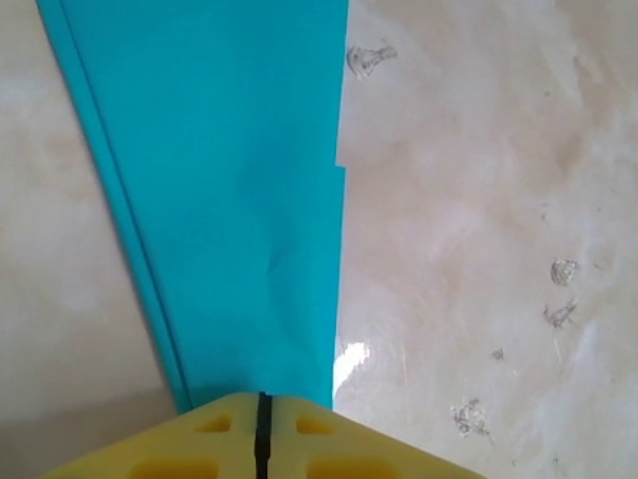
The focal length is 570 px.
<question>Of the spot at pixel (440, 5) and the spot at pixel (247, 438), is the latter farther from the camera?</question>
<answer>Nope</answer>
<question>The point seen at (226, 130) — depth? Measure in mm.</question>
<answer>It's roughly 93 mm from the lens.</answer>
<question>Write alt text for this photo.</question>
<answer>A gripper points down at a flat, folded sheet of material lying on a glossy, marbled surface.</answer>
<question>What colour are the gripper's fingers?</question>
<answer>Yellow</answer>
<question>camera to the spot at pixel (240, 30) longer than camera to the spot at pixel (582, 442)?</question>
<answer>Nope</answer>
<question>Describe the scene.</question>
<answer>A flat, folded teal sheet that could be paper or fabric lies on a shiny beige surface with a marbled look. The surface has several rough, chipped-looking marks and a bright spot of reflected light. The yellow fingers of a gripper show at the bottom of the view.</answer>
